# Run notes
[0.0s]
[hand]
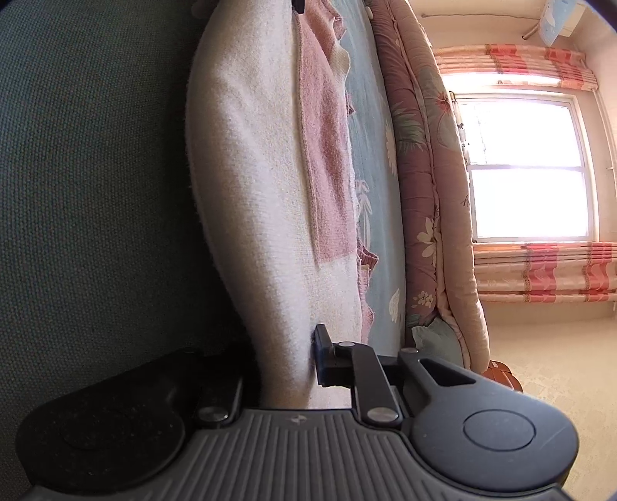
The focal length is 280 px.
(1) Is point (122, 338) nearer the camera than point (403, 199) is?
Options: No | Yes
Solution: Yes
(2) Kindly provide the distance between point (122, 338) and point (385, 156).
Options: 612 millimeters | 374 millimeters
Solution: 612 millimeters
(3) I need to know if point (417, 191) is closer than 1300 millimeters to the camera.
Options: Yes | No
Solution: Yes
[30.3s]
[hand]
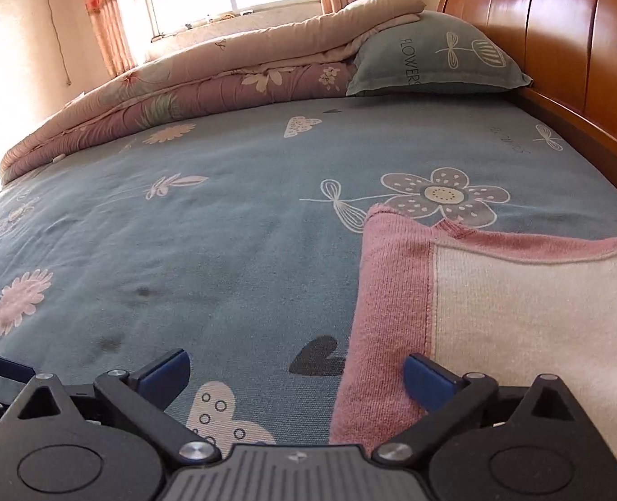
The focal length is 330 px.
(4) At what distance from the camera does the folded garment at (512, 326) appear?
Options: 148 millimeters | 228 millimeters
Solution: 148 millimeters
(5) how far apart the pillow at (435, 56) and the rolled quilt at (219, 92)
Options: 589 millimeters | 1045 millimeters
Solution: 589 millimeters
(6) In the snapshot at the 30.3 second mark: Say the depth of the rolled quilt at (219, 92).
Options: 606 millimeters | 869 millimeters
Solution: 869 millimeters
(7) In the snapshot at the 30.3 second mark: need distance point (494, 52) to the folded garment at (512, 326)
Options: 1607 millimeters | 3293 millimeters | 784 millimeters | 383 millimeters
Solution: 784 millimeters
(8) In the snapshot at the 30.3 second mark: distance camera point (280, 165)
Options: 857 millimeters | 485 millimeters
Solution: 485 millimeters
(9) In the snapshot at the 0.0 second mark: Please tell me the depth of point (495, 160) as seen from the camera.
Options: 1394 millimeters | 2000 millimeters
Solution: 2000 millimeters
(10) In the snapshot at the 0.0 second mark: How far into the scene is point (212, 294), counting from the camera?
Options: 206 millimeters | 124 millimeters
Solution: 124 millimeters
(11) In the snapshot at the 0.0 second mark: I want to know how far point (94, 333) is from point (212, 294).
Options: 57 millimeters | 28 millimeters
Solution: 57 millimeters
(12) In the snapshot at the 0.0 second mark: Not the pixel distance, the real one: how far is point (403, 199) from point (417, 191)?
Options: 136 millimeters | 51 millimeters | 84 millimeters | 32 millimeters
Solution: 51 millimeters
